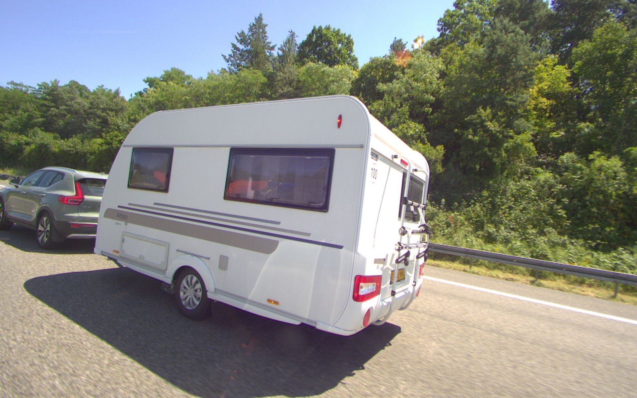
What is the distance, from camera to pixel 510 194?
15602 millimetres

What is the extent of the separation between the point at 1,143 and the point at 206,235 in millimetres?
69556

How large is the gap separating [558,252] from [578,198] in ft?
13.0

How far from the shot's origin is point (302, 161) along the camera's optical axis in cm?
313

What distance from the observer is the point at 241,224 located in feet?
11.6

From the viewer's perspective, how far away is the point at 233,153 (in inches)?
145

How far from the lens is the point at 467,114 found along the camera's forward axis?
8.11ft

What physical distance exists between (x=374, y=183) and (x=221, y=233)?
5.84 ft

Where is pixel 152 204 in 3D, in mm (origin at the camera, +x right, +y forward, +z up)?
(-2233, 4364, 41)

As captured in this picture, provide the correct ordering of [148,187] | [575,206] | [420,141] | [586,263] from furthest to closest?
[575,206] > [586,263] > [148,187] > [420,141]

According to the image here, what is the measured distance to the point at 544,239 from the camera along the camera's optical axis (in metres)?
13.3

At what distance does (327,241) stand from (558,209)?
52.5 ft

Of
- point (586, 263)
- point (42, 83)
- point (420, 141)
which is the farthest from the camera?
point (42, 83)

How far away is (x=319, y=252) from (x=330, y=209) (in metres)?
0.41

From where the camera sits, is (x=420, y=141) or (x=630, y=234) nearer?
(x=420, y=141)

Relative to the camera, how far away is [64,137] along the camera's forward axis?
44630mm

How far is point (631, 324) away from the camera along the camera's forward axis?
21.8ft

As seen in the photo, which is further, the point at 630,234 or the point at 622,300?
the point at 630,234

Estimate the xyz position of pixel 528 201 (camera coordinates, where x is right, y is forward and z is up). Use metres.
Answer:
(9.77, 15.38, 0.29)

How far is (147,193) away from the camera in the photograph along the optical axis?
444cm

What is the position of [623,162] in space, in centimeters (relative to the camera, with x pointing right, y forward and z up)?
(1323, 1425, 192)

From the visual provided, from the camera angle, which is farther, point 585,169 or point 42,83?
point 42,83

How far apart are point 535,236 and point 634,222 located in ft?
13.4
